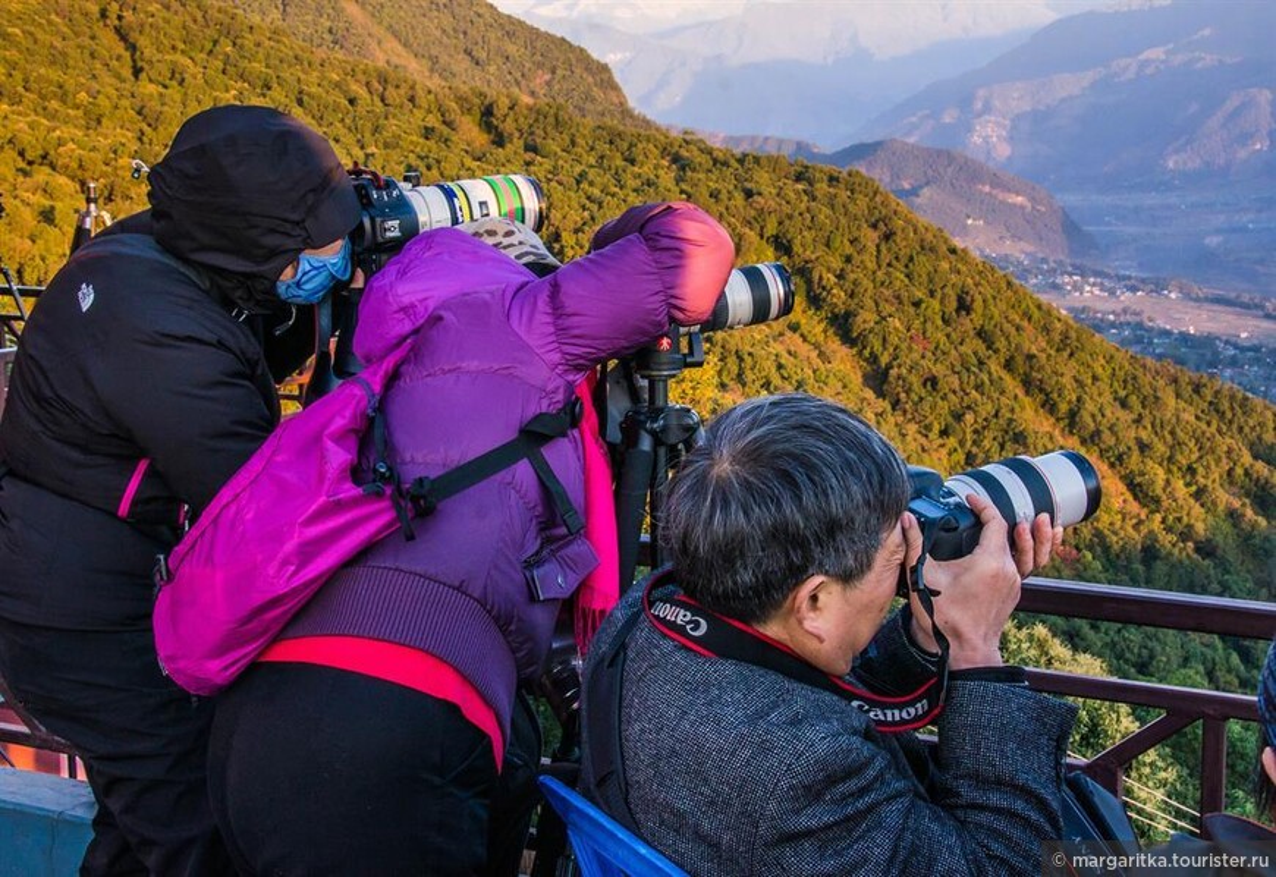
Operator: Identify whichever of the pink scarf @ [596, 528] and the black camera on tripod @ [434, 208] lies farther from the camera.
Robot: The black camera on tripod.
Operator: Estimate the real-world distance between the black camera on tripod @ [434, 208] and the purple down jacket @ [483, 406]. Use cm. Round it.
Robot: 58 cm.
